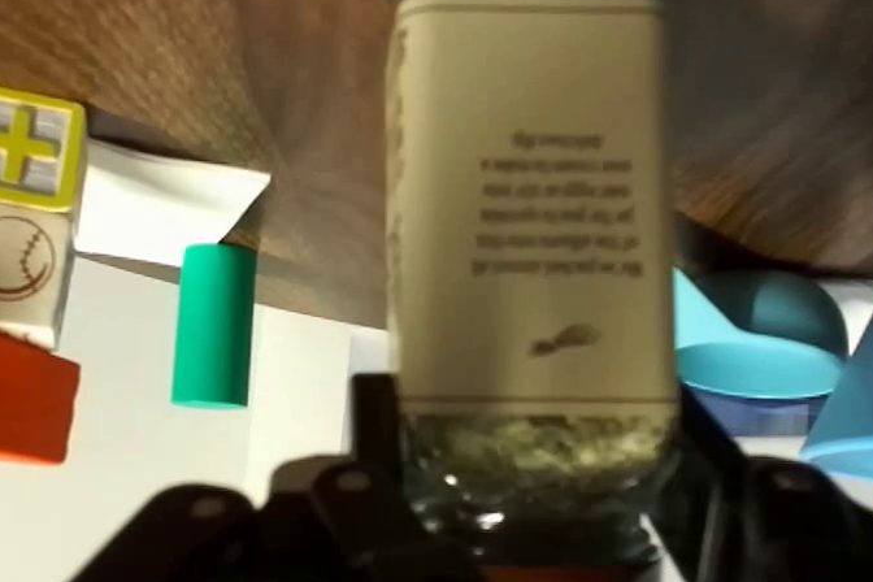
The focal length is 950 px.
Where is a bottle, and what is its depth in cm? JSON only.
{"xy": [530, 198], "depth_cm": 14.7}
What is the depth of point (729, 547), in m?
0.12
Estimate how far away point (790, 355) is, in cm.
30.5
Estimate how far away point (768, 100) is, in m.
0.20
